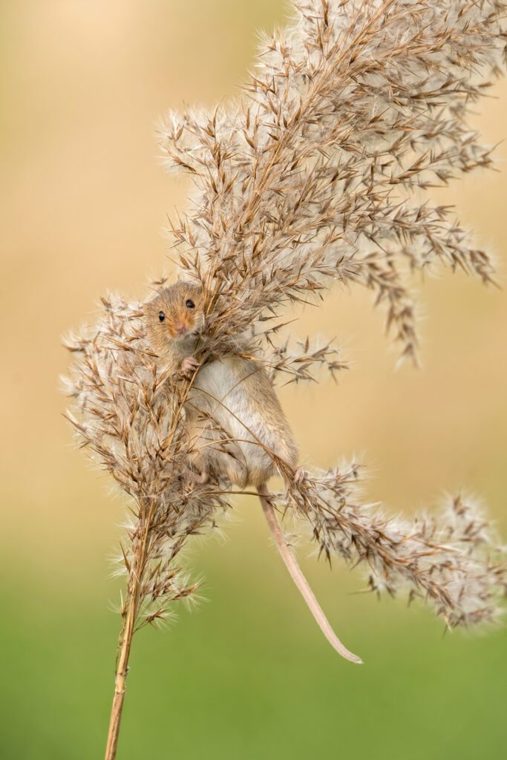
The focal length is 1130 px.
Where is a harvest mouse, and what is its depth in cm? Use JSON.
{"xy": [229, 417], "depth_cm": 30.8}
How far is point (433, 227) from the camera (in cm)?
28.6
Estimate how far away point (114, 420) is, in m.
0.278
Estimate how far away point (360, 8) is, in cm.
27.7
